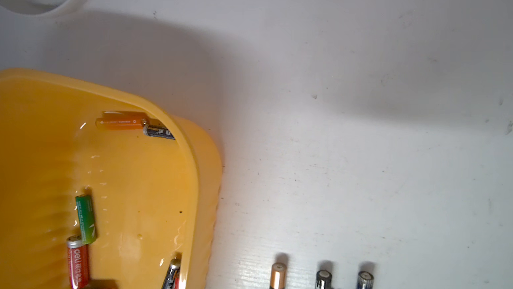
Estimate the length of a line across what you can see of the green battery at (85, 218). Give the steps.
Physical span ≈ 4.4 cm
Opposite edges: (82, 195), (90, 243)
Apparent span = √((90 - 82)² + (243 - 195)²) = 49 px
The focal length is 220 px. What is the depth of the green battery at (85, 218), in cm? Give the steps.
Depth = focal length · physical span / apparent span = 220 · 4.4 / 49 = 19.8 cm
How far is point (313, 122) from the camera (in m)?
0.185
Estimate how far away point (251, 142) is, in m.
0.193
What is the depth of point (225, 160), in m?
0.197
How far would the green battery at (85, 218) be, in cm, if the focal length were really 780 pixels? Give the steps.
Depth = focal length · physical span / apparent span = 780 · 4.4 / 49 = 70.0 cm
